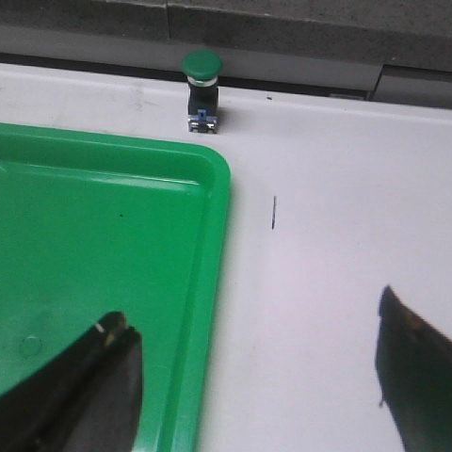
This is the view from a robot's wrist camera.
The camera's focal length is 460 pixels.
Prompt: On which side, left or right, of the fingers is the green tray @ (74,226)?
Response: left

Prompt: In the left-right direction, how far is the green button from the fingers? A rough figure will do.
Response: left by 5 centimeters

Prompt: What is the forward (approach-axis) distance from the jaw tips to the green button? A rough figure will do.
Response: about 36 centimeters

Prompt: Up or down relative to the camera picture to get the arm pointing at the green button?
Response: up

Prompt: how far ahead along the gripper direction is the green tray
A rough figure will do.
Response: about 28 centimeters

